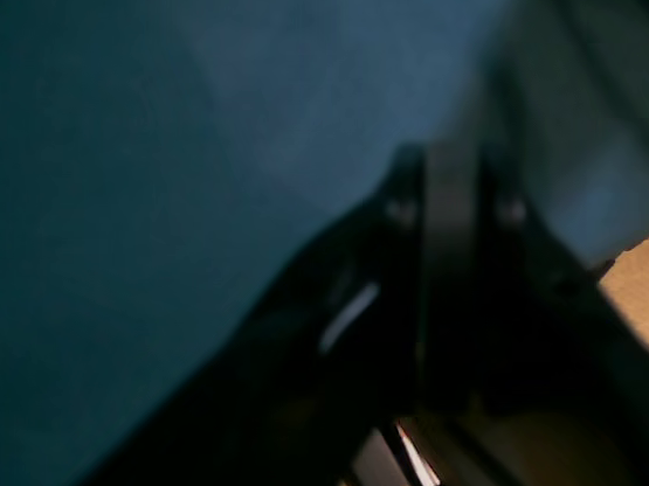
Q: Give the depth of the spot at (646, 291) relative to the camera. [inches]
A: 37.7 in
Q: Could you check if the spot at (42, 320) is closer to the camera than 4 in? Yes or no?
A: no
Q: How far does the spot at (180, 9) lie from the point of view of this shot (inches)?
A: 7.3 in
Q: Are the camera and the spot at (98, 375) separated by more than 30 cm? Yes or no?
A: no
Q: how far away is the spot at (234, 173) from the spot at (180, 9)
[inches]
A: 1.8 in
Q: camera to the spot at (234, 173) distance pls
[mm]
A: 187 mm
